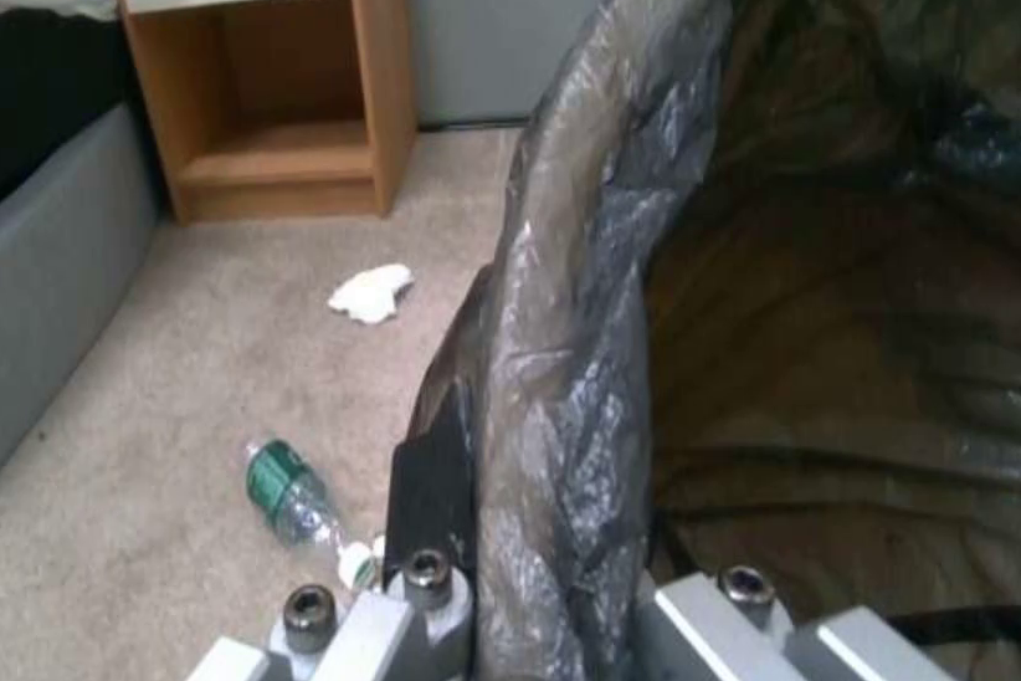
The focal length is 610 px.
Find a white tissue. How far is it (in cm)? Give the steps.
Location: (373, 293)
Endpoints: (355, 319), (383, 264)
Size in the image = sqrt((383 - 355)^2 + (319 - 264)^2) = 62 px
Physical size ≈ 9.3 cm
Distance from the camera = focal length * physical size / size in the image = 610 * 9.3 / 62 = 91.5 cm
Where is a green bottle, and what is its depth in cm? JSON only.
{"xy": [280, 489], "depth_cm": 58.7}
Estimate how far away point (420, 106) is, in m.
1.294
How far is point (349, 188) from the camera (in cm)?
106.7
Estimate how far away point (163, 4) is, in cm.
92.8
